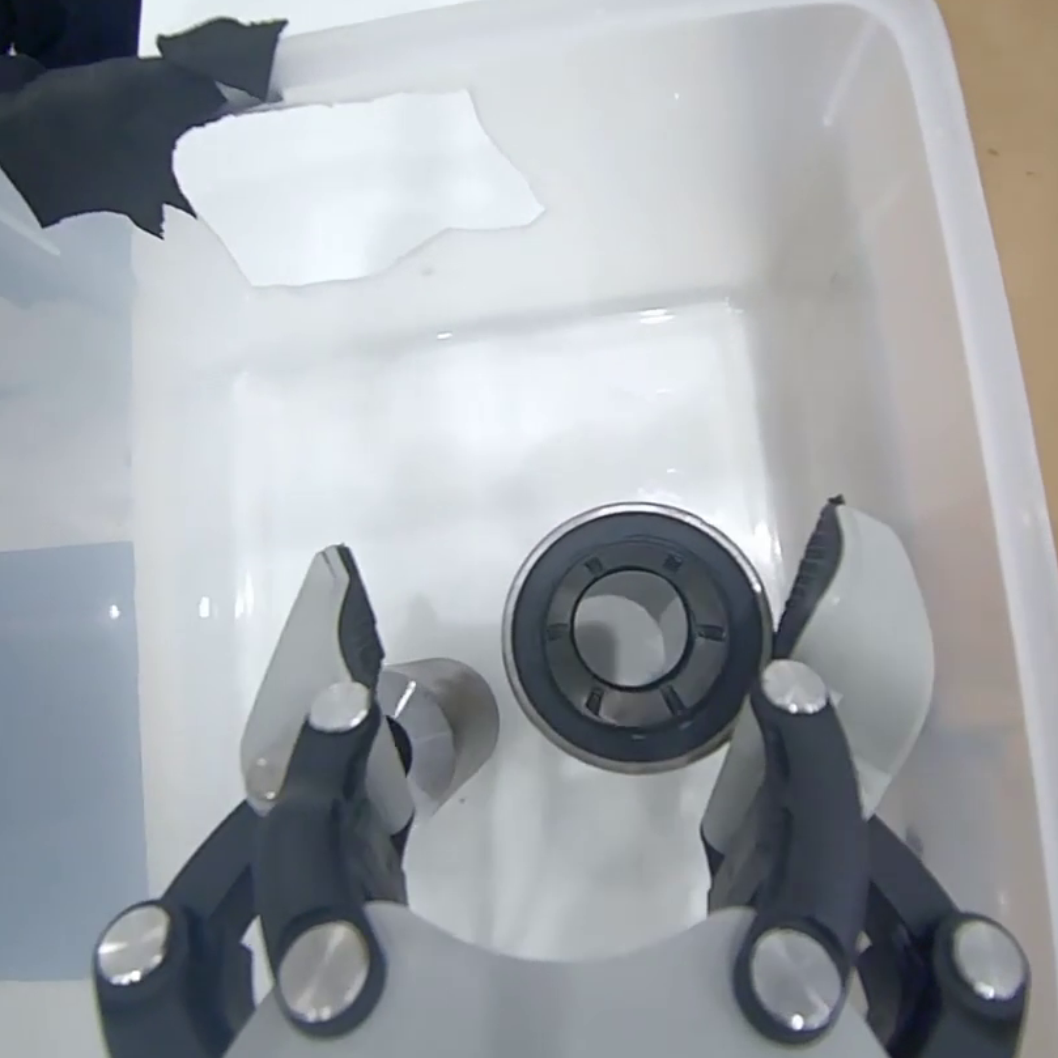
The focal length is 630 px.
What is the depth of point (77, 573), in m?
0.151
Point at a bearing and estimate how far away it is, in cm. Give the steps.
Pixel: (555, 702)
Endpoints: (572, 755), (694, 517)
Apparent size = √((694 - 572)² + (755 - 517)²) = 267 px
Physical size ≈ 5.0 cm
Depth = focal length · physical size / apparent size = 630 · 5.0 / 267 = 11.8 cm
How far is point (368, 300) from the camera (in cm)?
18.0
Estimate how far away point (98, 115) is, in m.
0.111
